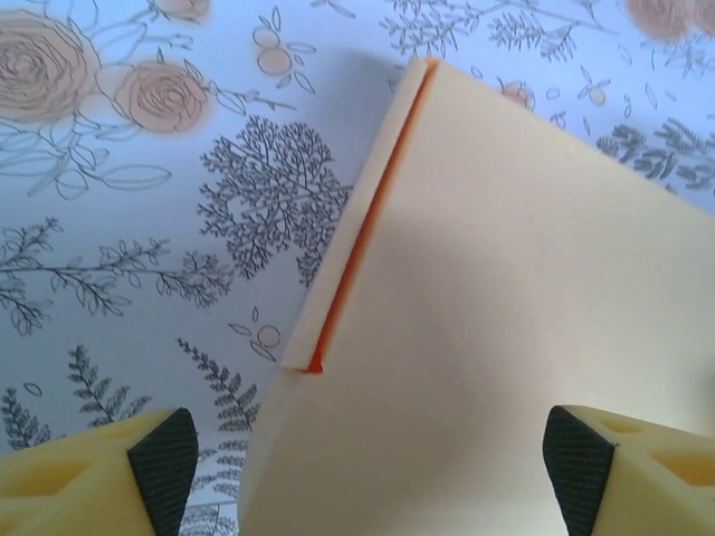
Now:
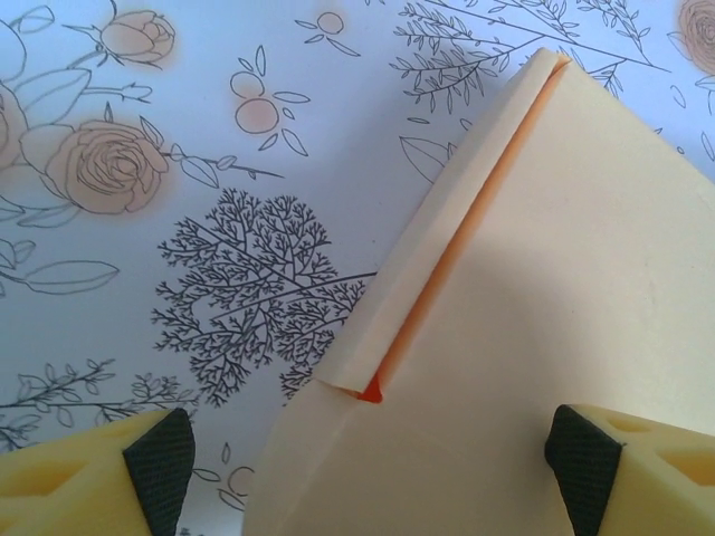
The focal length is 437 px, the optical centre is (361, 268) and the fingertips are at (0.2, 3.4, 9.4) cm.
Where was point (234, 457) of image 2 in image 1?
[261, 318]
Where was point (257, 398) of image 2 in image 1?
[278, 274]
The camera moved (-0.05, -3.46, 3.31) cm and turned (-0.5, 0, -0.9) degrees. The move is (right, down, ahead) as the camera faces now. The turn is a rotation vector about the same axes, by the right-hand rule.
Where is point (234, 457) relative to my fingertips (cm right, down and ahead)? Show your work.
Match in image 1: (261, 318)
Lens distortion: small
With the camera's turn undone = (261, 318) rotated by (0.5, 0, 0.9) degrees = (260, 313)
Parallax in y = 313 − 457 = -144 px
Pixels from centre = 313 − 268 = 45 px
Depth = (focal length × move down − pixels from centre × move ahead) / parallax = (437 × (-3.46) − 45 × 3.31) / (-144) = (-1512.02 − 148.95) / (-144) = -1660.97 / (-144) = 11.5 cm
Right of the camera = (x − centre x) × depth / focal length = (234 − 361) × 11.5 / 437 = -3.3 cm
Down from the camera = (y − centre y) × depth / focal length = (457 − 268) × 11.5 / 437 = 5.0 cm
Offset = (right, down, depth) − fingertips = (-3.3, 5.0, 11.5) − (0.2, 3.4, 9.4) = (-3.5, 1.6, 2.1) cm
Between the fingers? no
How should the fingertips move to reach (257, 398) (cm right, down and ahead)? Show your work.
Match in image 1: (278, 274)
Lens distortion: small
With the camera's turn undone = (278, 274) rotated by (0.5, 0, 0.9) degrees = (278, 269)
Parallax in y = 269 − 398 = -129 px
Pixels from centre = 269 − 268 = 1 px
Depth = (focal length × move down − pixels from centre × move ahead) / parallax = (437 × (-3.46) − 1 × 3.31) / (-129) = (-1512.02 − 3.31) / (-129) = -1515.33 / (-129) = 11.7 cm
Right of the camera = (x − centre x) × depth / focal length = (257 − 361) × 11.7 / 437 = -2.8 cm
Down from the camera = (y − centre y) × depth / focal length = (398 − 268) × 11.7 / 437 = 3.5 cm
Offset = (right, down, depth) − fingertips = (-2.8, 3.5, 11.7) − (0.2, 3.4, 9.4) = (-3.0, 0.1, 2.3) cm
Between the fingers? no
